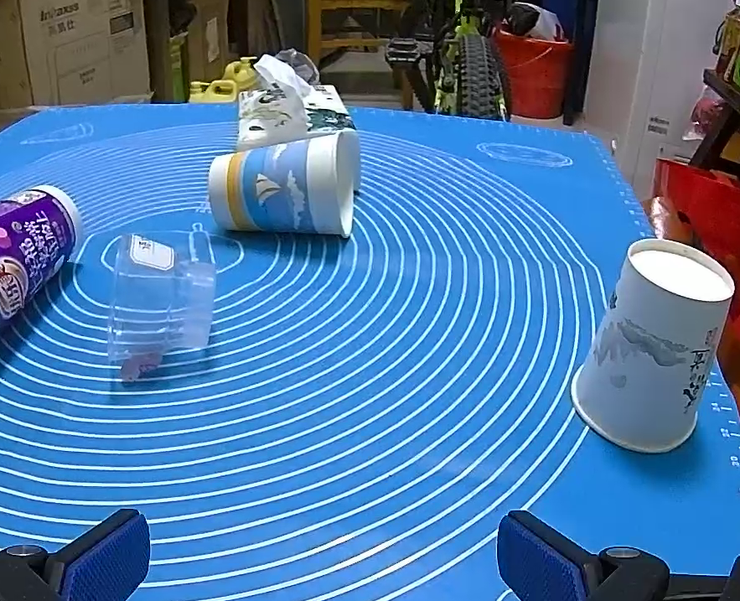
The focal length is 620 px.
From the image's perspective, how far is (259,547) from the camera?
0.216 metres

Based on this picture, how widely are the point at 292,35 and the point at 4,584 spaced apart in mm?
2356

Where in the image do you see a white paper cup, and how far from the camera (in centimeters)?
[654, 347], 24.5 centimeters

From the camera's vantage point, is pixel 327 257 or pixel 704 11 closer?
pixel 327 257

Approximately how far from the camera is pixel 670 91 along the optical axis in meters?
1.356

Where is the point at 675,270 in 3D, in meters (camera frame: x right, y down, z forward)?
(0.131, -0.016, 0.247)

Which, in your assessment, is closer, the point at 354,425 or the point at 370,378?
the point at 354,425

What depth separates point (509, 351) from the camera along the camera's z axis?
1.055ft

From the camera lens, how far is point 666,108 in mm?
1383

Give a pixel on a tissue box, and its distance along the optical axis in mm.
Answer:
(288,108), 473 mm

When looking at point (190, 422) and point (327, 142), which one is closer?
point (190, 422)

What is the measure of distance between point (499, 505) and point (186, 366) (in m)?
0.165

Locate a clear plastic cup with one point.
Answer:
[162,306]

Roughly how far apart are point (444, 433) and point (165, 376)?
0.137 metres

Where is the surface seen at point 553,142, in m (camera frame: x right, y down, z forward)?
(0.188, -0.166, 0.614)

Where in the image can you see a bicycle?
(461,45)

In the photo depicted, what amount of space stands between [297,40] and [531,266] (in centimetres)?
203.8

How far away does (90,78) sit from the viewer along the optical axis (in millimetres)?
1165

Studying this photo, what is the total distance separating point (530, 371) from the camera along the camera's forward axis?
1.012 ft

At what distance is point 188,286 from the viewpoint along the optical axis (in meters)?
0.287

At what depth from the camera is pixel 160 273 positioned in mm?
280
